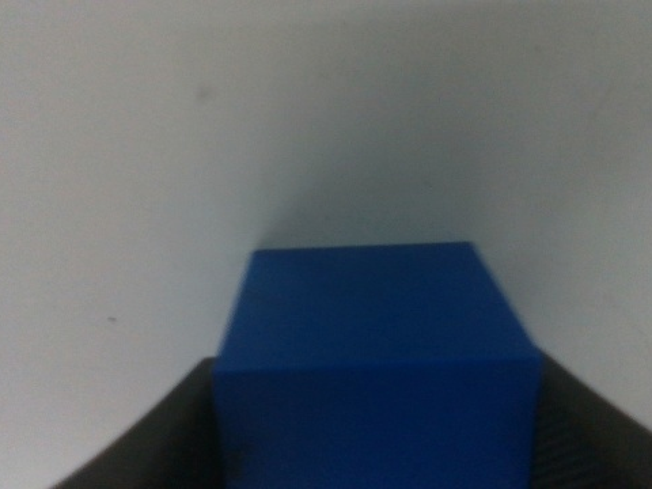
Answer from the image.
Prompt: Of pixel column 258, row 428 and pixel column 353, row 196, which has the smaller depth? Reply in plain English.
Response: Pixel column 258, row 428 is closer to the camera.

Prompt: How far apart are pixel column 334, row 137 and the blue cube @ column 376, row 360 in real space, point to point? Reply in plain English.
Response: They're about 5.9 centimeters apart.

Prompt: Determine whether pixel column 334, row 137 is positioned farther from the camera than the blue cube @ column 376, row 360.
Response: Yes

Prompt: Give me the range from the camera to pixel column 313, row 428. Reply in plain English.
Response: That's 9.6 centimeters.

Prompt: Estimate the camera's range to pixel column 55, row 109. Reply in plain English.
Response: Somewhere near 13.5 centimeters.

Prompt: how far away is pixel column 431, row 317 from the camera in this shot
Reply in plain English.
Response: Somewhere near 10.7 centimeters.

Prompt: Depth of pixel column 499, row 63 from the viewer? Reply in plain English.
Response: Close to 13.0 centimeters.

